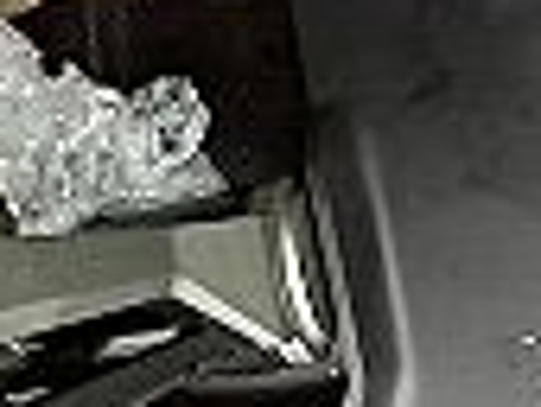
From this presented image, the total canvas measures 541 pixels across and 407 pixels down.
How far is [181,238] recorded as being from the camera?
278 mm

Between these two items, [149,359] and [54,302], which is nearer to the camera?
[54,302]

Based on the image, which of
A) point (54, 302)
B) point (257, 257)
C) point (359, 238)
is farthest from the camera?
point (359, 238)

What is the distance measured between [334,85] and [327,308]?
0.165m

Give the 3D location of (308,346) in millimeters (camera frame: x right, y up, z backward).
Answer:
(24, -91, -359)

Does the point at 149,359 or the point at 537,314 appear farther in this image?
the point at 537,314

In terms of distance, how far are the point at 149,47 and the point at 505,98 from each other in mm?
300

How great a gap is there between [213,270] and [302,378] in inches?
5.56

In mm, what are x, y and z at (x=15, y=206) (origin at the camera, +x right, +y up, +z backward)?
(-153, -2, -347)

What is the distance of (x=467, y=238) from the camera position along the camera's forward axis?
0.383m

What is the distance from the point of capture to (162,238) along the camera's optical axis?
0.265 m

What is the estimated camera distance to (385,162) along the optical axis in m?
0.406

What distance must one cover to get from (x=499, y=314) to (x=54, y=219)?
0.296 metres

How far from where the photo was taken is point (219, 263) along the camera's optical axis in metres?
0.302

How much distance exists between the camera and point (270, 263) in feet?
1.136

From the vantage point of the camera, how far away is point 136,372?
24.2cm

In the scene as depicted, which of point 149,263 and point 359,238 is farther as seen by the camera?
point 359,238

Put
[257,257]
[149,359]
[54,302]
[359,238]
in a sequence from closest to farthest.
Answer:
[54,302] < [149,359] < [257,257] < [359,238]

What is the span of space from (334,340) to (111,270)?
0.192 metres

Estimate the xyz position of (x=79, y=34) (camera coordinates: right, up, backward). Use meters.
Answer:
(-0.179, 0.158, -0.546)

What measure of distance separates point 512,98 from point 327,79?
0.129m

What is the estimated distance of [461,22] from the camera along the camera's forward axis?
15.74 inches

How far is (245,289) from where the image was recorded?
31.6 centimetres
